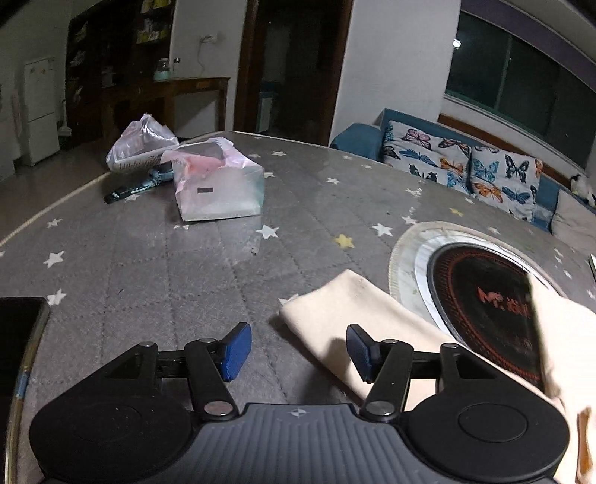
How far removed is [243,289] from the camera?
0.668ft

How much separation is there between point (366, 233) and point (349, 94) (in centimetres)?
194.9

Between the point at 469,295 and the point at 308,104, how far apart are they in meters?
3.510

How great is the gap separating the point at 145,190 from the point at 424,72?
2068mm

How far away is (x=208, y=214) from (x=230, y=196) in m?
0.029

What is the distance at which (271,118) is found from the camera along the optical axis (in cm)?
327.0

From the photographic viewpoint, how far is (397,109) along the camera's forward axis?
1.740 m

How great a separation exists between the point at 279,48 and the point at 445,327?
406.7 cm

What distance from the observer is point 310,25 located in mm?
2568

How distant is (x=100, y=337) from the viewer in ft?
0.478

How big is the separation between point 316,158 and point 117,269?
394mm

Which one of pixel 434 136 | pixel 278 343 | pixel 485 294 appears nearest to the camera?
pixel 278 343

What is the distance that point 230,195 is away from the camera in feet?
0.857

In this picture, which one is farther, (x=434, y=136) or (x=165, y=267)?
(x=434, y=136)

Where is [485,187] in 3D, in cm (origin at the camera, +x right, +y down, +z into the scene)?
(127.3, -50.9, 153.4)

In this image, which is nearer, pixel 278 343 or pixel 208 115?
pixel 278 343

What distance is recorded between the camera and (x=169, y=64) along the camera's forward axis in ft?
6.156

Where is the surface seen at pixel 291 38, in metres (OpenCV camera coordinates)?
(-0.120, -3.012, 2.831)

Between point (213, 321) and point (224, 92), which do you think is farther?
point (224, 92)

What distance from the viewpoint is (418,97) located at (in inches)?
64.48

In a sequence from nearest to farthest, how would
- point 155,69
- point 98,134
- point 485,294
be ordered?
point 485,294 < point 155,69 < point 98,134

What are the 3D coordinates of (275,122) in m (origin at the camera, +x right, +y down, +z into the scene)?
(-0.335, -1.868, 3.389)

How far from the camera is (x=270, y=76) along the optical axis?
125.50 inches
